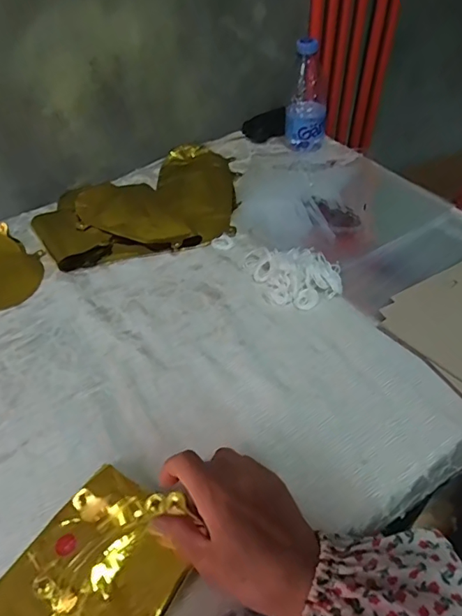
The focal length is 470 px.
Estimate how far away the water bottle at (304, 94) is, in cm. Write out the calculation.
Opposite edges: (310, 37), (303, 150)
Real size ~ 17.8 cm
Size in the image = sqrt((310 - 303)**2 + (150 - 37)**2) = 113 px
Distance = focal length * real size / size in the image = 470 * 17.8 / 113 = 74.0 cm
